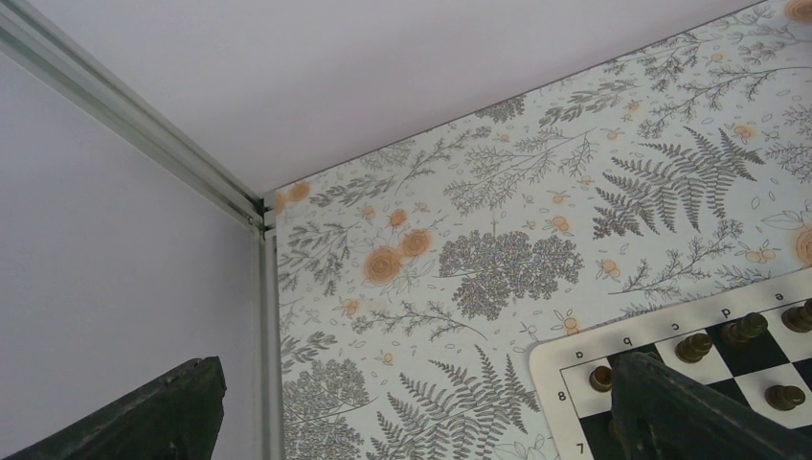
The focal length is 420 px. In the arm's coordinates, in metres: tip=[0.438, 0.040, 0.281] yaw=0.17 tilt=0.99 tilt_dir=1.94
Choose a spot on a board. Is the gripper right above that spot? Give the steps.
Board: at (771, 363)
Going straight down, the gripper lands at: (519, 442)
Gap right in the picture ~ 0.179 m
Gap up in the picture ~ 0.046 m
Picture right, in the arm's axes = (cos(yaw), sin(yaw)) = (cos(0.17), sin(0.17)) = (0.986, 0.169)
Picture up, in the arm's axes = (-sin(yaw), cos(yaw)) = (-0.169, 0.986)
Move = gap right * picture right + gap up * picture up = 0.179 * (0.986, 0.169) + 0.046 * (-0.169, 0.986) = (0.169, 0.076) m
Target = tip + move = (0.438, 0.040) + (0.169, 0.076) = (0.607, 0.116) m
Length of the move = sqrt(0.169**2 + 0.076**2) = 0.185 m
Lined up (within 0.02 m)? 0.185 >= 0.02, so no
